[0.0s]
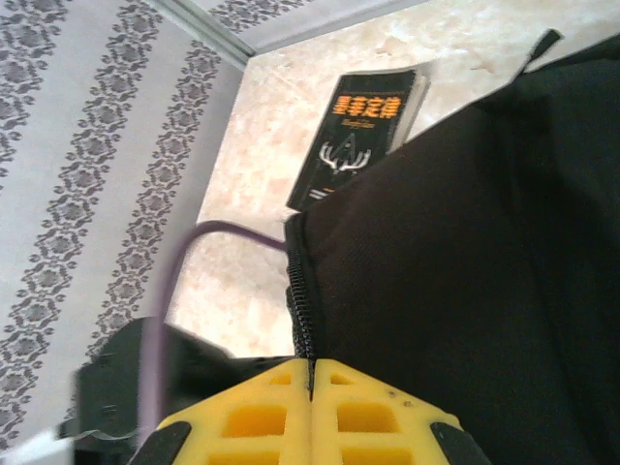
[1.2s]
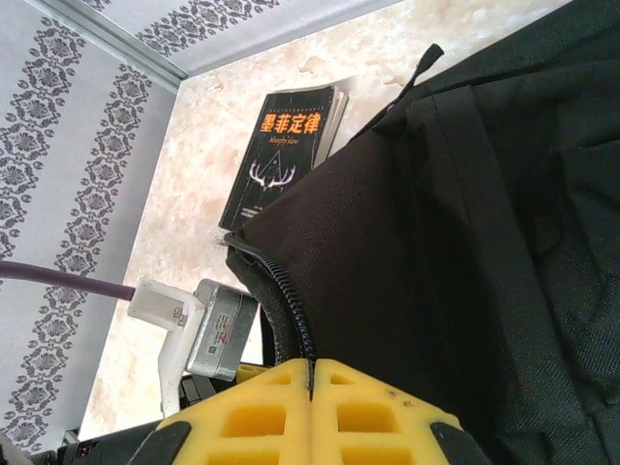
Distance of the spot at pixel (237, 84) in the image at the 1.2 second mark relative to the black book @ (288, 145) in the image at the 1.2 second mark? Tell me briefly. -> roughly 223 millimetres
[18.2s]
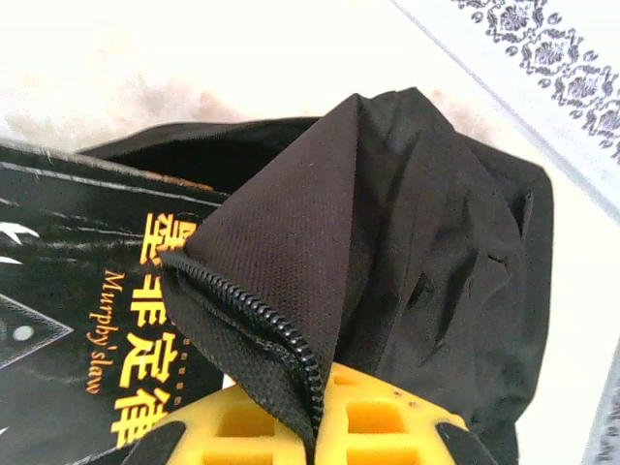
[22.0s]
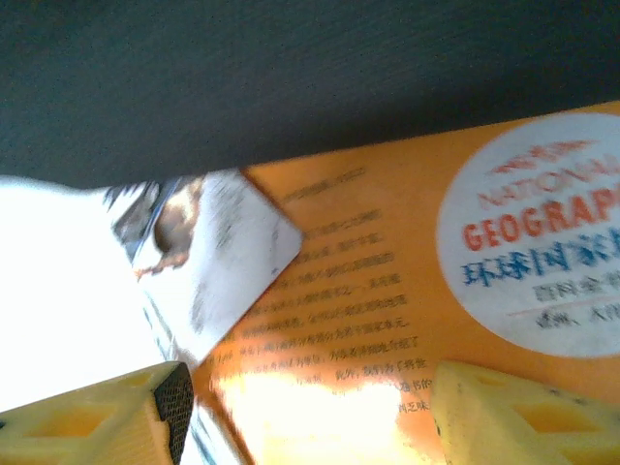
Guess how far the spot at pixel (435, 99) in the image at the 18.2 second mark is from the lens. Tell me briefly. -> That's 468 millimetres.
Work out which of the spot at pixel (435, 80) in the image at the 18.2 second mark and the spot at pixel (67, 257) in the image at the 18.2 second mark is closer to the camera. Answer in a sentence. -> The spot at pixel (67, 257) in the image at the 18.2 second mark is closer to the camera.
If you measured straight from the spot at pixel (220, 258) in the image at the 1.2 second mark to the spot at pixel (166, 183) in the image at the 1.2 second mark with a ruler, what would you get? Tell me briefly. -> Looks like 249 millimetres.
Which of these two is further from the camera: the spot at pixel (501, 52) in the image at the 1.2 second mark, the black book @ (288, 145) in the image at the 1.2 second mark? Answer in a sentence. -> The black book @ (288, 145) in the image at the 1.2 second mark is further away.
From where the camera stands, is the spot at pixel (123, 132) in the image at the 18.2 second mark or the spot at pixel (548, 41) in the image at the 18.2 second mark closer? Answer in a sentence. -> The closer one is the spot at pixel (123, 132) in the image at the 18.2 second mark.
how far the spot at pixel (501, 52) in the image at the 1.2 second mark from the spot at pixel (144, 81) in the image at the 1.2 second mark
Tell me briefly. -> Somewhere around 728 millimetres.
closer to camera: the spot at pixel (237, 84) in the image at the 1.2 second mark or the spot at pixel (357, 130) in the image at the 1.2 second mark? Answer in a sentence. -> The spot at pixel (357, 130) in the image at the 1.2 second mark is in front.
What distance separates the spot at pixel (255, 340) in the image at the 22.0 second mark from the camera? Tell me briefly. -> 116 millimetres from the camera.
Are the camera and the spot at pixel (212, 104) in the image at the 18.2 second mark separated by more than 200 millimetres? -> yes
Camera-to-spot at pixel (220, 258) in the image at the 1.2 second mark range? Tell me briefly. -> Its depth is about 552 millimetres.
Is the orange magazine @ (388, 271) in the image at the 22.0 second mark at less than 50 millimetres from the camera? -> no
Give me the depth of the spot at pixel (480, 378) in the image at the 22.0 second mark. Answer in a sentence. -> The spot at pixel (480, 378) in the image at the 22.0 second mark sits about 80 millimetres away.
